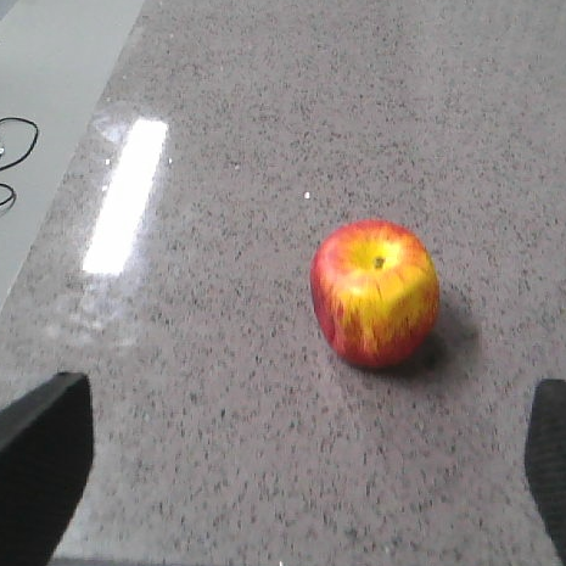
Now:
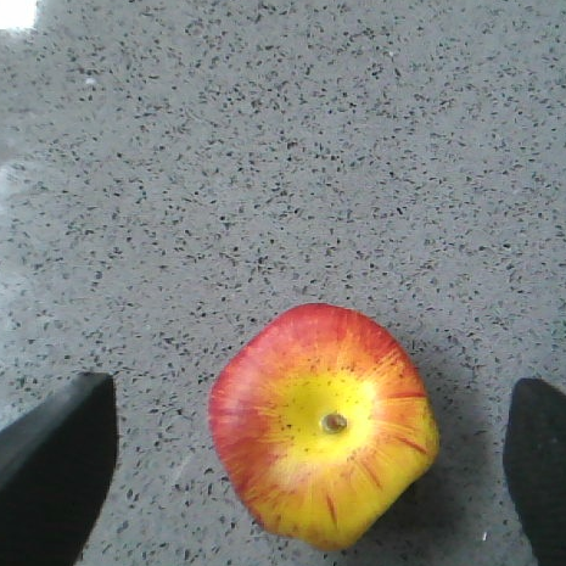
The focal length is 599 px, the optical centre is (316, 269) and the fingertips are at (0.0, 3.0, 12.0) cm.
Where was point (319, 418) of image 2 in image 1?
[371, 259]
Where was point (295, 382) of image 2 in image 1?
[357, 244]
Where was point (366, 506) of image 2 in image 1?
[397, 289]
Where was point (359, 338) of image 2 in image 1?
[391, 228]
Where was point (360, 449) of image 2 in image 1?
[393, 266]
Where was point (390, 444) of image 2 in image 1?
[408, 264]
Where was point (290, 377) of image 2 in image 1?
[355, 242]
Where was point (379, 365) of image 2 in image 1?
[401, 237]
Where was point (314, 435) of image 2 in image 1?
[368, 267]
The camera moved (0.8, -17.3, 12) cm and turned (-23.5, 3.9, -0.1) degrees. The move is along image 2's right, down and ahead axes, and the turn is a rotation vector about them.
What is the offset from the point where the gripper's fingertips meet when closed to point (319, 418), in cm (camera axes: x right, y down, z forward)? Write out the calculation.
In image 1: (371, 259)
Lens distortion: small
Without the rotation = (371, 259) rotated by (23.5, -3.9, 0.1) degrees = (333, -3)
Disparity in y = -3 - 418 = -421 px
Pixels from centre = -3 - 269 = -272 px
Depth = (focal length × move down - pixels from centre × move ahead) / disparity = (599 × (-17.3) - (-272) × 12) / (-421) = (-10362.7 - (-3264)) / (-421) = -7098.7 / (-421) = 16.9 cm
Right of the camera = (x - centre x) × depth / focal length = (319 - 316) × 16.9 / 599 = 0.1 cm
Down from the camera = (y - centre y) × depth / focal length = (418 - 269) × 16.9 / 599 = 4.2 cm
Offset = (right, down, depth) - fingertips = (0.1, 4.2, 16.9) - (0.0, 3.0, 12.0) = (0.1, 1.2, 4.9) cm
Would closing now pinch that exact spot? no
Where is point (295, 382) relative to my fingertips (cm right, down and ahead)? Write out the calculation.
In image 1: (357, 244)
Lens distortion: small
Without the rotation = (357, 244) rotated by (23.5, -3.9, 0.1) degrees = (318, -21)
Disparity in y = -21 - 382 = -403 px
Pixels from centre = -21 - 269 = -290 px
Depth = (focal length × move down - pixels from centre × move ahead) / disparity = (599 × (-17.3) - (-290) × 12) / (-403) = (-10362.7 - (-3480)) / (-403) = -6882.7 / (-403) = 17.1 cm
Right of the camera = (x - centre x) × depth / focal length = (295 - 316) × 17.1 / 599 = -0.6 cm
Down from the camera = (y - centre y) × depth / focal length = (382 - 269) × 17.1 / 599 = 3.2 cm
Offset = (right, down, depth) - fingertips = (-0.6, 3.2, 17.1) - (0.0, 3.0, 12.0) = (-0.6, 0.2, 5.1) cm
Would closing now pinch that exact spot? no
